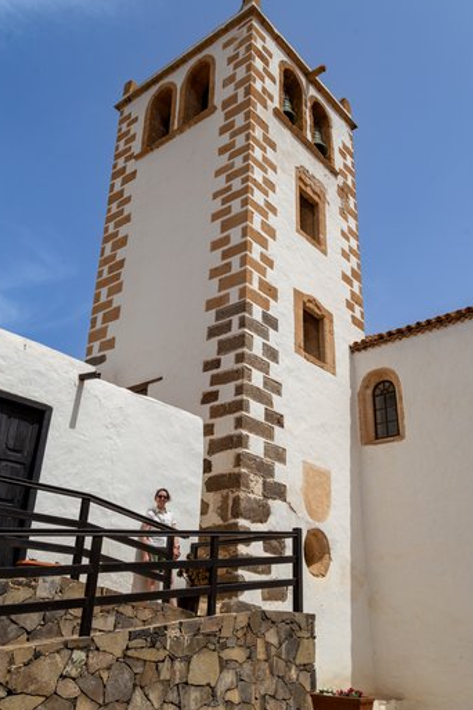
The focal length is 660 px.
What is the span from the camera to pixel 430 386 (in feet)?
34.1

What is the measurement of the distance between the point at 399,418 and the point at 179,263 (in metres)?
4.37

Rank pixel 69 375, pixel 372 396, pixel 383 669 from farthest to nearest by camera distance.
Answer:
pixel 372 396
pixel 383 669
pixel 69 375

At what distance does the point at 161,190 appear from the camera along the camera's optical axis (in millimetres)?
11986

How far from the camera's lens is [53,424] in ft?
24.4

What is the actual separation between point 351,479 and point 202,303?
3659mm

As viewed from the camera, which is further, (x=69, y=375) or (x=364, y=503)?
(x=364, y=503)

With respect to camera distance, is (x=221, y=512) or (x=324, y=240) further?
(x=324, y=240)

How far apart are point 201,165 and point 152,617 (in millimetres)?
7887

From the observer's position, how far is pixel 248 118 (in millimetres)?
11037

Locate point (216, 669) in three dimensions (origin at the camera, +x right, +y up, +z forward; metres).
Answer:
(-0.17, -2.68, 5.68)

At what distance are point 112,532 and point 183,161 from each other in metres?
8.33

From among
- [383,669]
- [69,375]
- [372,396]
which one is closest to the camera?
[69,375]

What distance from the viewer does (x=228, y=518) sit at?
26.7 ft

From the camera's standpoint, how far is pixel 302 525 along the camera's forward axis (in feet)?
29.7

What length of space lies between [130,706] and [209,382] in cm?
484

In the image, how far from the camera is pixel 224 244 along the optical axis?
10.1 metres

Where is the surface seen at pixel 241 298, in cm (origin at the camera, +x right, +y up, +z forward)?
(7, 81, 933)

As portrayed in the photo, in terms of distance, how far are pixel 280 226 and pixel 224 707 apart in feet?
23.9

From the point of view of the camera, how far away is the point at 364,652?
9.56m

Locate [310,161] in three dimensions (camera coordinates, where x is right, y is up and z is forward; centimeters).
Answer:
(143, 374, 1259)

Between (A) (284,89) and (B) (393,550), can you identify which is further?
(A) (284,89)

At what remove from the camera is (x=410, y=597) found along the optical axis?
9.58 m
